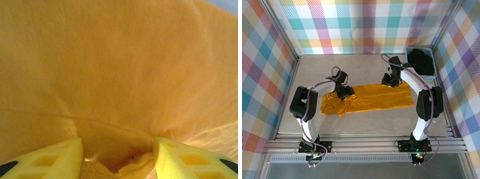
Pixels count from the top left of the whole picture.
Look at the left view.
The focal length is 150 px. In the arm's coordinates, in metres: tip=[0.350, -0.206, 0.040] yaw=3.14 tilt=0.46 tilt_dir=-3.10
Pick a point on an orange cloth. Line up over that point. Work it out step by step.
Orange cloth: pixel (122, 149)
Going straight down, the gripper lands at: (112, 137)
Gap right in the image ≈ 0.007 m
Gap up in the image ≈ -0.012 m
Image right, in the arm's axes = (cos(yaw), sin(yaw)) = (cos(3.14), sin(3.14)) = (-1.000, 0.002)
Image up, in the arm's axes = (-sin(yaw), cos(yaw)) = (-0.002, -1.000)
Move = gap right · image right + gap up · image up = 0.007 · (-1.000, 0.002) + (-0.012) · (-0.002, -1.000) = (-0.007, 0.012) m
New position = tip + move = (0.350, -0.206) + (-0.007, 0.012) = (0.343, -0.194) m
Distance to move = √((-0.007)² + 0.012²) = 0.014 m
Already lined up (within 0.02 m)? 0.014 < 0.02, so yes
